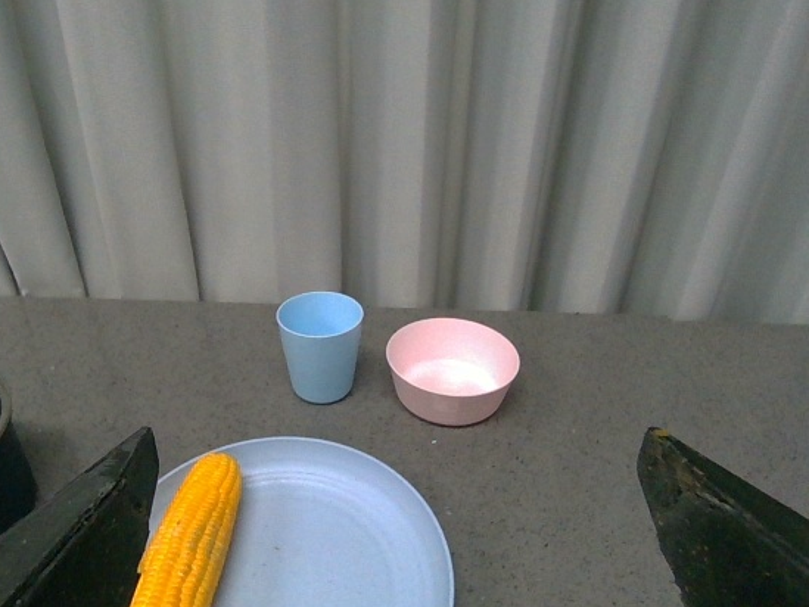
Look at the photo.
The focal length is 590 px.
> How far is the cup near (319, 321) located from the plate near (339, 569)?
238 mm
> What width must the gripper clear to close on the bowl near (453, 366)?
113 mm
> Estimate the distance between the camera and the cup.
562 mm
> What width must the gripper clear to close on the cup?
66 mm
